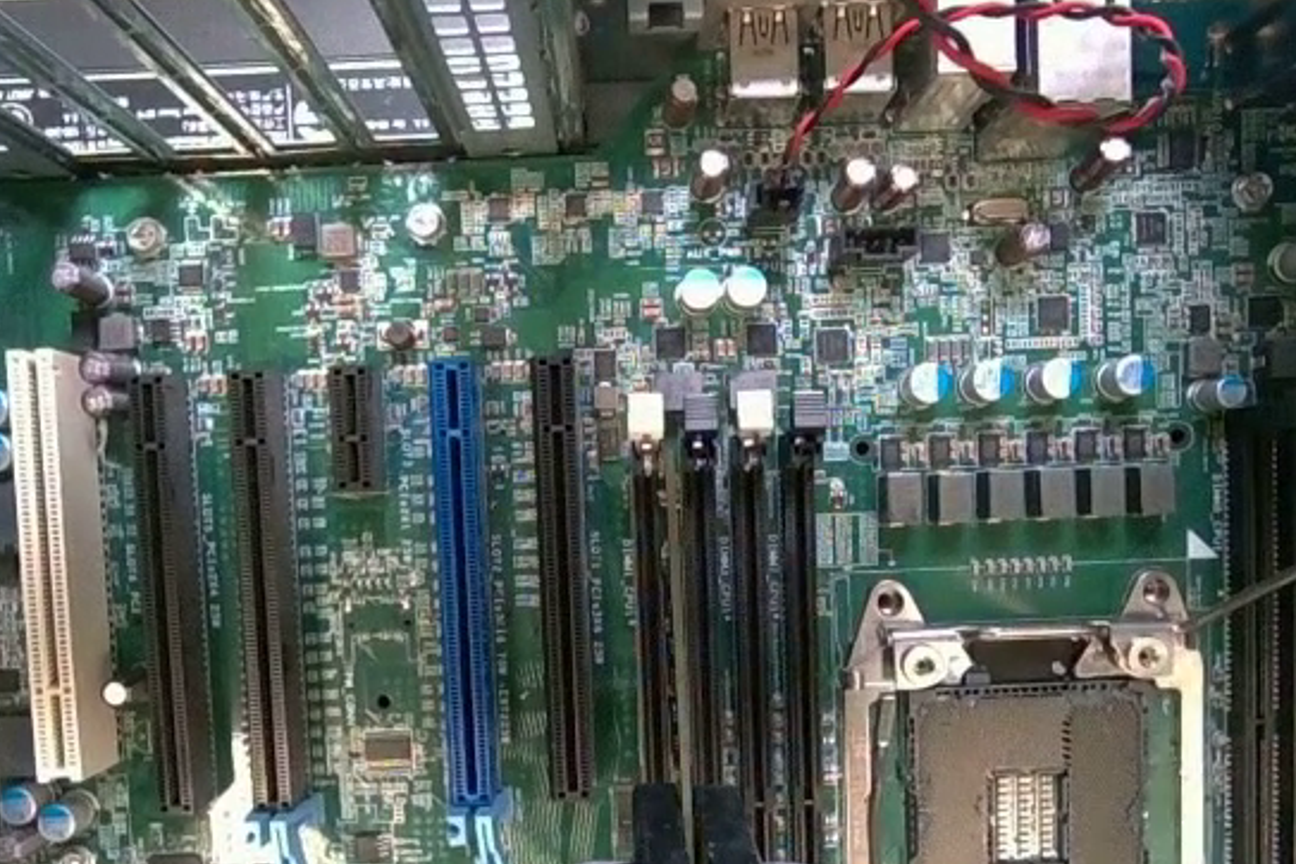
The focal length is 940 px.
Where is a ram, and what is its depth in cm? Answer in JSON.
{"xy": [683, 667], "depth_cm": 19.6}
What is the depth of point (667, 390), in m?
0.19
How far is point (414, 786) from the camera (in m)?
0.20
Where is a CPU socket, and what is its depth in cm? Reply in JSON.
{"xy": [1029, 795], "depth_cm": 19.8}
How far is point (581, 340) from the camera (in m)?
0.20
